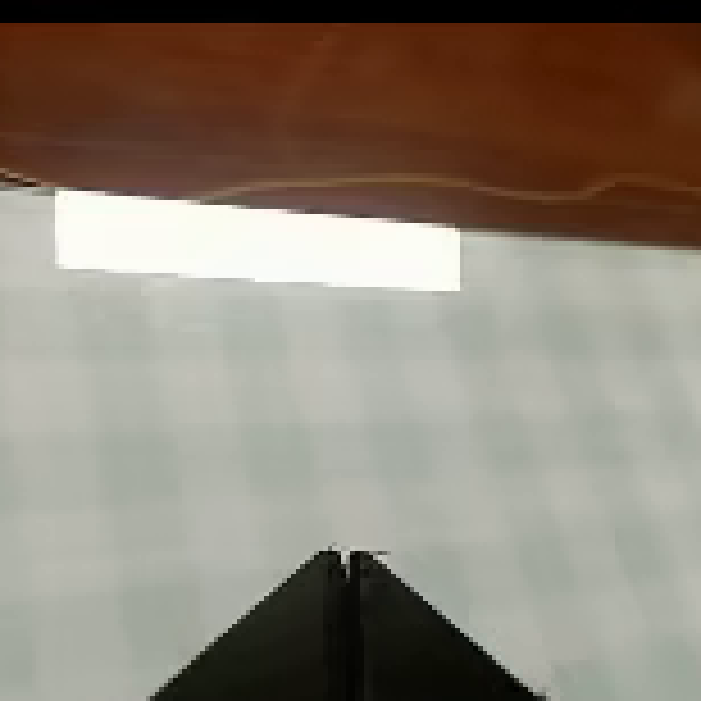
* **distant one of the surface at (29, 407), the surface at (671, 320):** The surface at (671, 320).
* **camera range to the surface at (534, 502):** 619 mm.
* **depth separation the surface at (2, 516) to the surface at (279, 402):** 87 mm.
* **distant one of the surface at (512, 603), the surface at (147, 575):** The surface at (512, 603).
